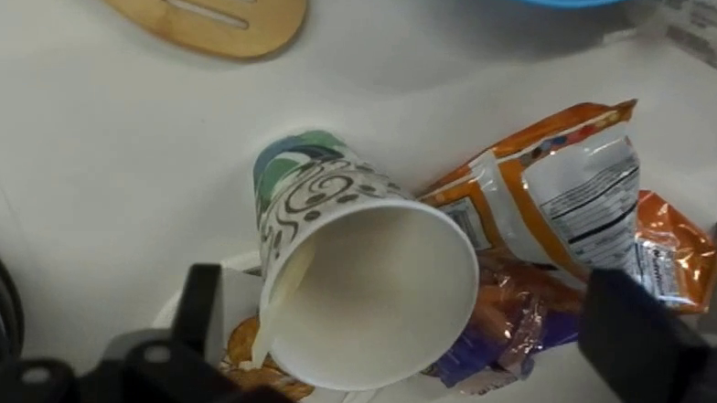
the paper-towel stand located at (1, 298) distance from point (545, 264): 0.28 m.
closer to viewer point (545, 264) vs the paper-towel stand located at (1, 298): The paper-towel stand located at (1, 298).
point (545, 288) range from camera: 0.39 m.
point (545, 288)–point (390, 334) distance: 0.14 m.
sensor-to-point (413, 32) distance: 0.34 m.
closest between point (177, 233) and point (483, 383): Point (177, 233).
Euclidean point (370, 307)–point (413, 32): 0.14 m.
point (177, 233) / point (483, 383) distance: 0.21 m.
